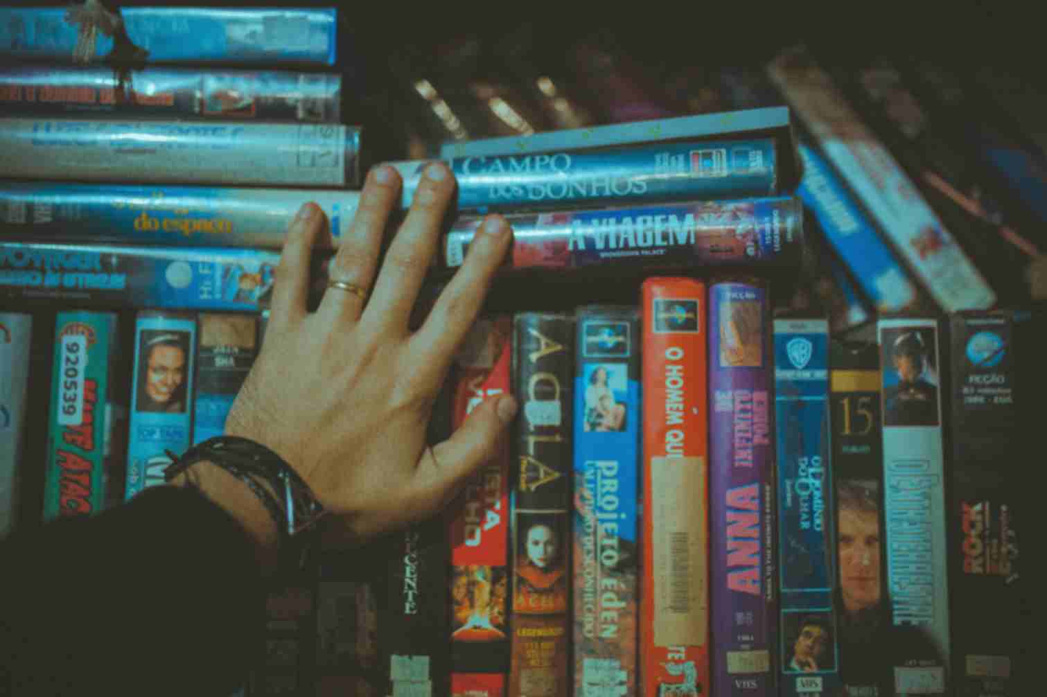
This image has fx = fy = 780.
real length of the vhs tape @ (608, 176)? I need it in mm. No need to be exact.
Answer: 199
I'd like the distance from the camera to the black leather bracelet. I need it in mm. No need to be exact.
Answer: 363
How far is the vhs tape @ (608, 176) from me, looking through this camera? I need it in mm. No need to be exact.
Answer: 420
